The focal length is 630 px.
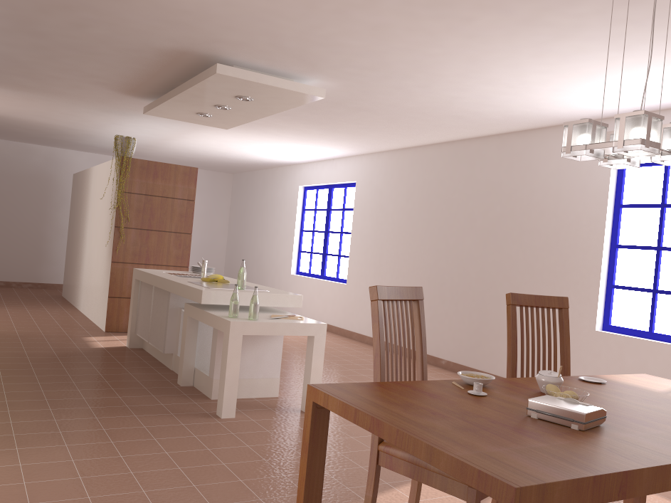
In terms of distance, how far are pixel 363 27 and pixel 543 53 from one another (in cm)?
113

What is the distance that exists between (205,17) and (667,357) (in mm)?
4051

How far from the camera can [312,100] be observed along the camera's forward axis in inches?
200

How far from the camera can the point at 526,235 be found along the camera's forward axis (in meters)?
6.01

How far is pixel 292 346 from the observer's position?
7.35 m

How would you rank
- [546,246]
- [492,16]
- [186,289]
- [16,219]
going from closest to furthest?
[492,16] < [186,289] < [546,246] < [16,219]

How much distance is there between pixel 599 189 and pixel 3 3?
464 centimetres

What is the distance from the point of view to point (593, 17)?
327 centimetres

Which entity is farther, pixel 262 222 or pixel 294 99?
pixel 262 222

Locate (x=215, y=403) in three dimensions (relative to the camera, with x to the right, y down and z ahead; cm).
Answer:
(-86, 109, 451)

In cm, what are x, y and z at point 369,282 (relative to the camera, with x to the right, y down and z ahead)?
(44, 41, 823)

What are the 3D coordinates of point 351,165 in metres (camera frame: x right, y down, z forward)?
(0.23, -1.21, 8.84)

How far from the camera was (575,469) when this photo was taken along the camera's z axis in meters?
1.43

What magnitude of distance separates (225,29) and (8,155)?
27.3 feet

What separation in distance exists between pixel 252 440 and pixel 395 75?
9.01 feet

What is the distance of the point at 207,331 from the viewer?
15.7ft

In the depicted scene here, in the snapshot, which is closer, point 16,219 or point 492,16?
point 492,16

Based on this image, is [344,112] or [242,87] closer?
[242,87]

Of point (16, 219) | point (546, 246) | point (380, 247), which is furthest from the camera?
point (16, 219)

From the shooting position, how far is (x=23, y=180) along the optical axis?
35.5 ft

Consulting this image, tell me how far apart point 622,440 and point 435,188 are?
18.5ft

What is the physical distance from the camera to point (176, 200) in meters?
7.44

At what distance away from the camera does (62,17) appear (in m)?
4.03
